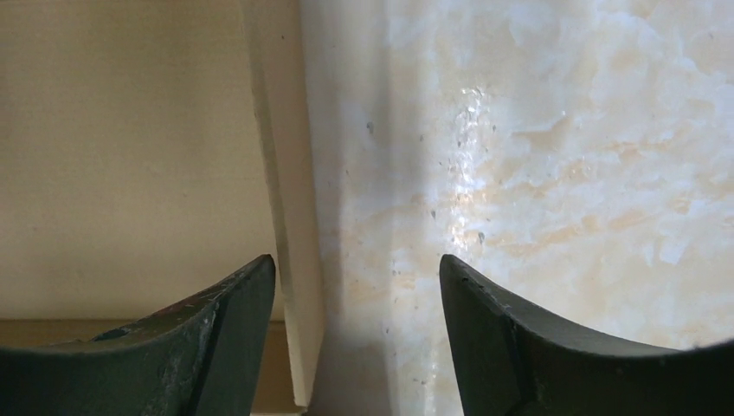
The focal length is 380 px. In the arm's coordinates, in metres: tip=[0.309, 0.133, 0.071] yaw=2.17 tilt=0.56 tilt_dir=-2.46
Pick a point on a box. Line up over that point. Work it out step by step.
Box: pixel (157, 178)
Where the gripper would land: (364, 216)
Error right in the image ≈ -0.111 m
Error up in the image ≈ 0.020 m
Image right, in the arm's axes = (cos(yaw), sin(yaw)) = (cos(2.17), sin(2.17)) = (-0.564, 0.826)
Image up, in the arm's axes = (-sin(yaw), cos(yaw)) = (-0.826, -0.564)
Move = error right × image right + error up × image up = -0.111 × (-0.564, 0.826) + 0.020 × (-0.826, -0.564) = (0.046, -0.103) m
New position = tip + move = (0.309, 0.133) + (0.046, -0.103) = (0.355, 0.030) m
Distance to move = √(0.046² + (-0.103)²) = 0.113 m
Lined up before the move (within 0.02 m)? 0.113 ≥ 0.02, so no
